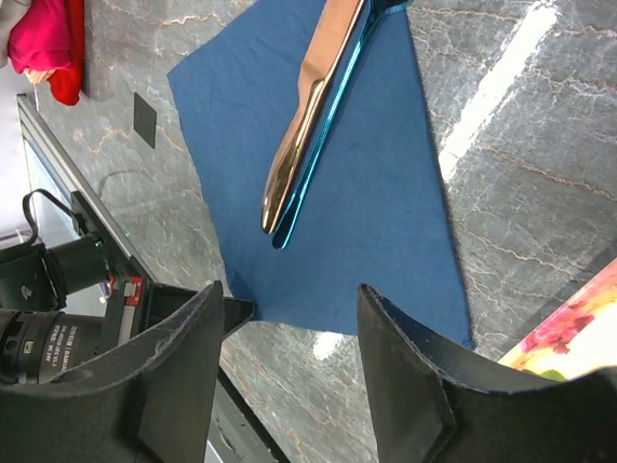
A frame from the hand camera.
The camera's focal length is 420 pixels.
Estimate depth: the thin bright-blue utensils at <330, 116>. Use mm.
222 millimetres
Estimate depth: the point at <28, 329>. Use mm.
253 millimetres
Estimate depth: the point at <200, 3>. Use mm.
270 millimetres
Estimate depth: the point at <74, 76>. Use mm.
418 millimetres
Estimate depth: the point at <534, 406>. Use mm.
44 millimetres
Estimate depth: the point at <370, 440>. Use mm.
285 millimetres
